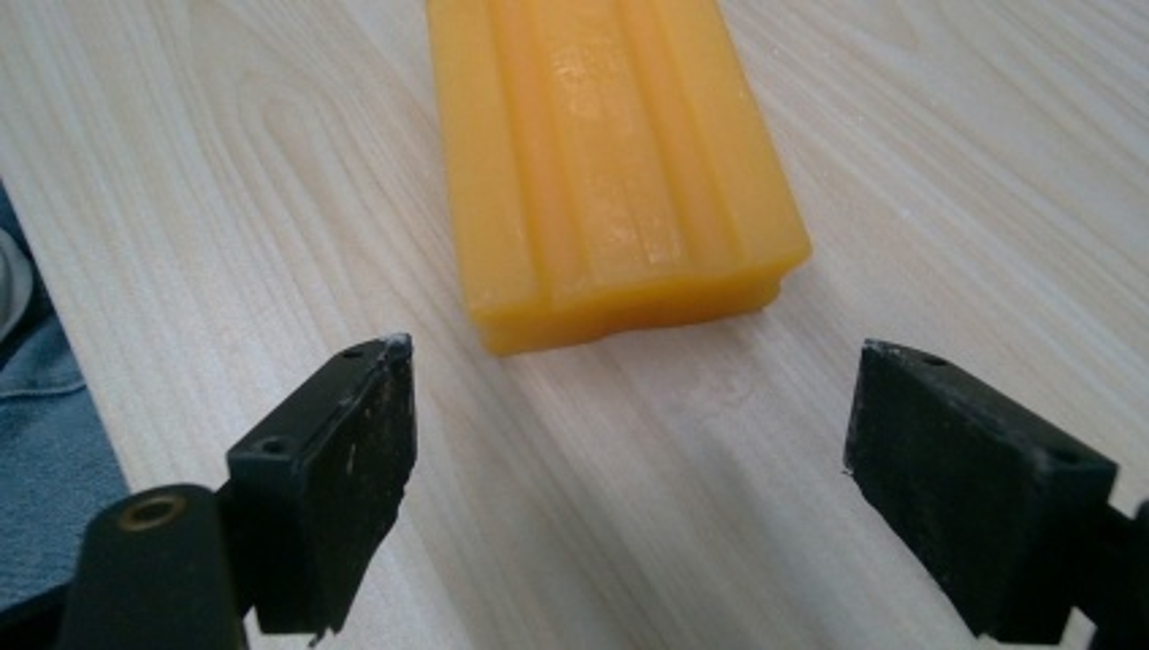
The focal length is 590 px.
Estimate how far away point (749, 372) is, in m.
0.143
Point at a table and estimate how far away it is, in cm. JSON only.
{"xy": [949, 163], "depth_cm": 16.1}
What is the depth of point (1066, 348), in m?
0.146
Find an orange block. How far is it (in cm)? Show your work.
Location: (611, 163)
Edge pixels: (445, 181), (767, 135)
Size in pixels = sqrt((767 - 445)**2 + (181 - 135)**2) = 325 px
Physical size ~ 7.2 cm
Depth = focal length * physical size / size in pixels = 590 * 7.2 / 325 = 13.1 cm
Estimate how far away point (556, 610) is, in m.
0.126
